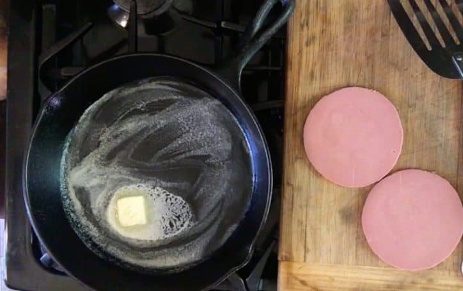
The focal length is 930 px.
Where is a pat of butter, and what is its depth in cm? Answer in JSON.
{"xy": [132, 211], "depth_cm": 102.3}
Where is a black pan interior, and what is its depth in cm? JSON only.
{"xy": [161, 165], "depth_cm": 103.3}
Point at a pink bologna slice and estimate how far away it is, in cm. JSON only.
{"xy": [353, 137], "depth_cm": 96.9}
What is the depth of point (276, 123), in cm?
103.5
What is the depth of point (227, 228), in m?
1.02
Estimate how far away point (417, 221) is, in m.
0.96
